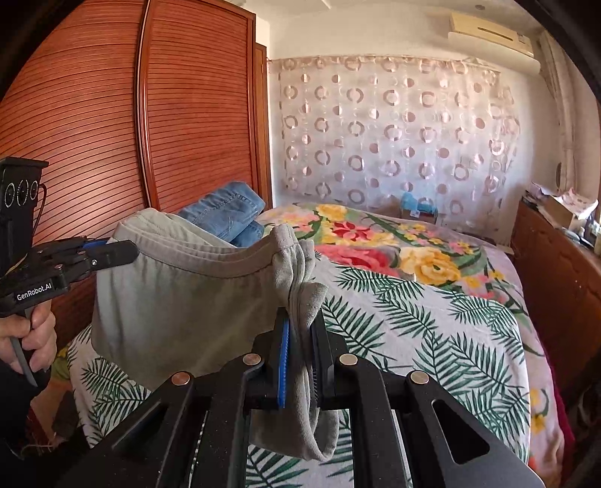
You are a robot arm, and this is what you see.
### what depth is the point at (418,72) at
Approximately 1246mm

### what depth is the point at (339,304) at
Approximately 382mm

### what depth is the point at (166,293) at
Approximately 175mm

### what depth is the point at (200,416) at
Approximately 64mm

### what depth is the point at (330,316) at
Approximately 361mm

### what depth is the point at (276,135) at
Approximately 2118mm

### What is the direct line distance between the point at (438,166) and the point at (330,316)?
Approximately 1816mm

